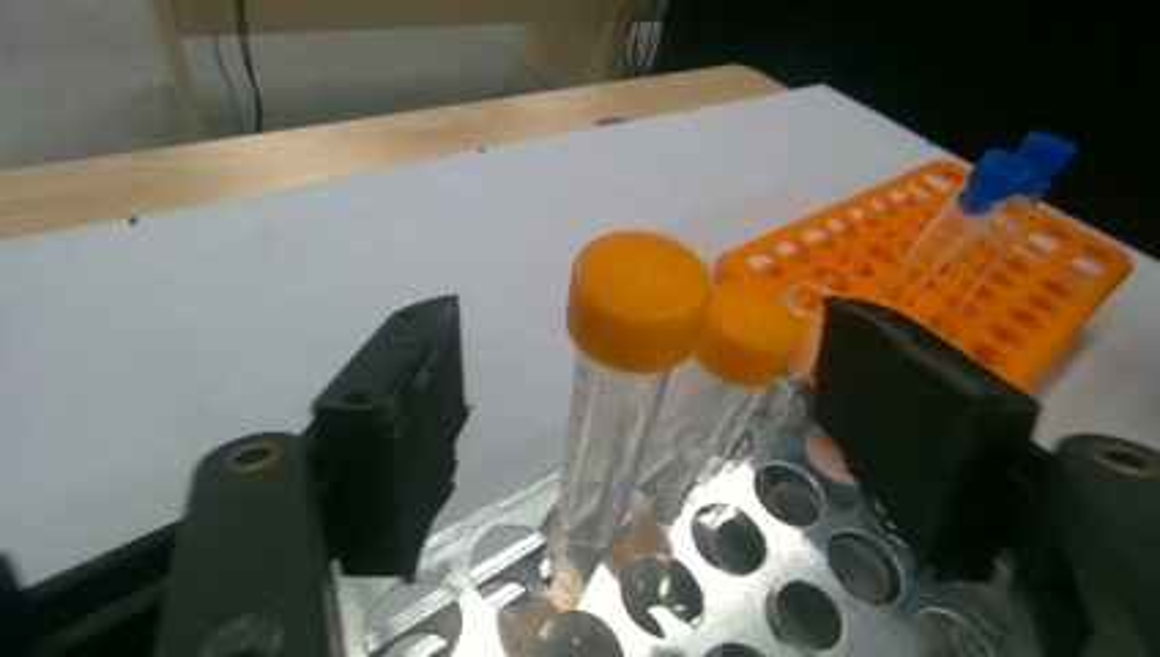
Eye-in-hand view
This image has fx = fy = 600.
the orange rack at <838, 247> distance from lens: 293 mm
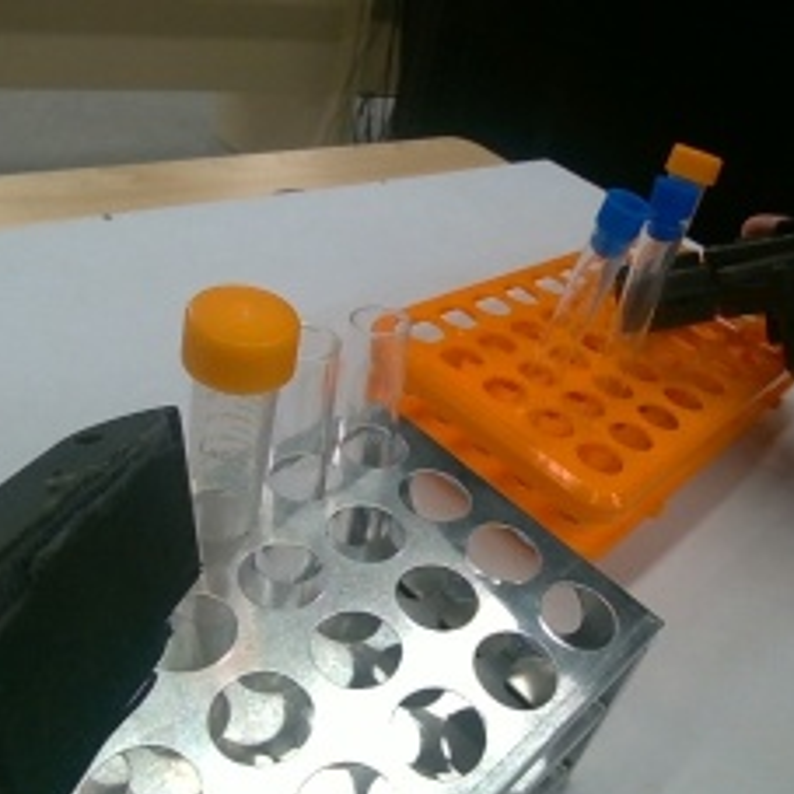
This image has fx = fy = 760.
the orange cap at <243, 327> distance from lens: 138 mm
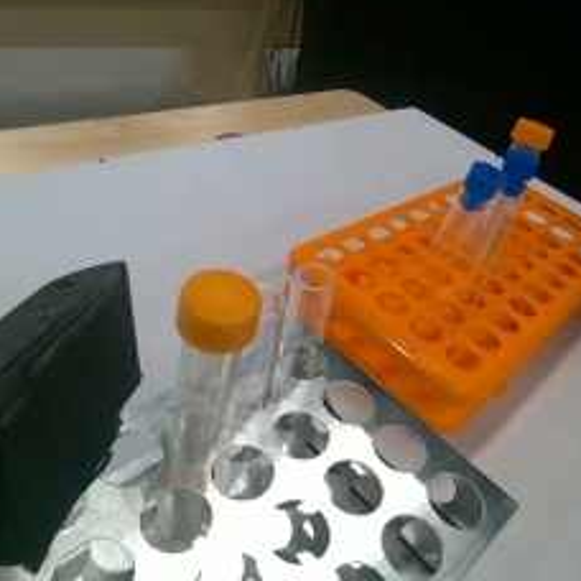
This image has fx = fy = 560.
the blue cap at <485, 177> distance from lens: 249 mm
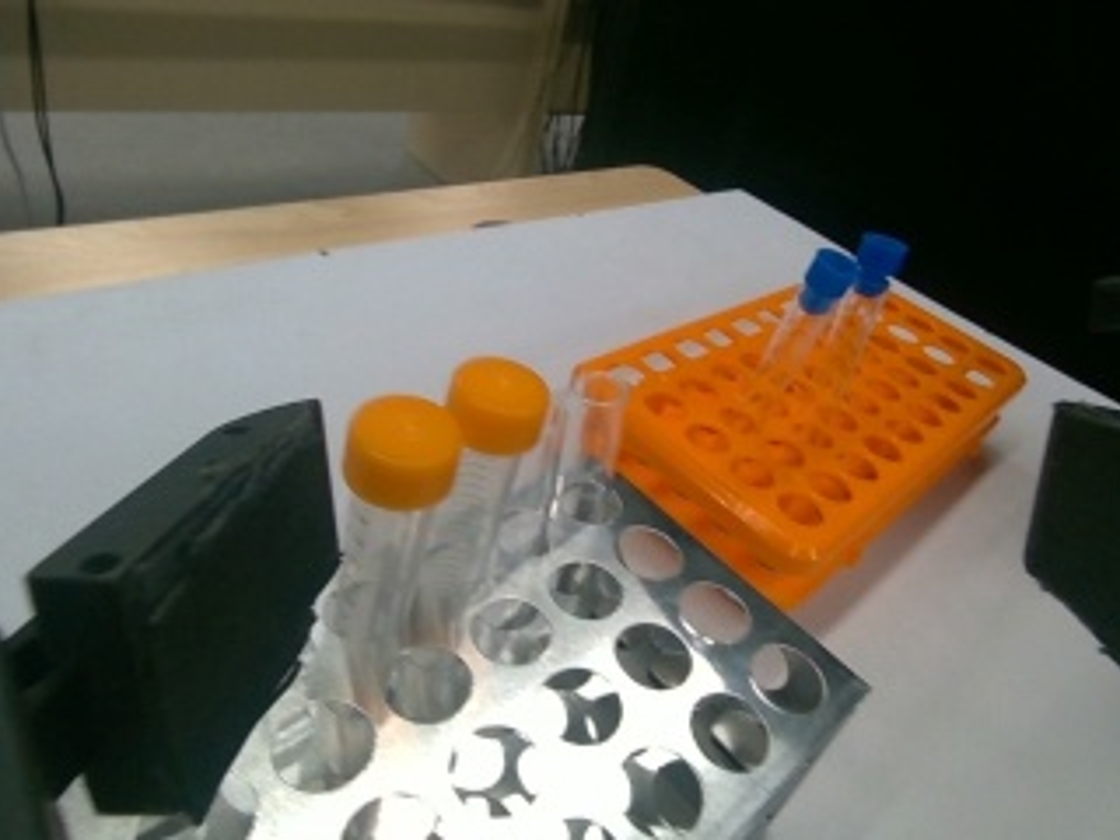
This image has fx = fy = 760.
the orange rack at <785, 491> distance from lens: 282 mm
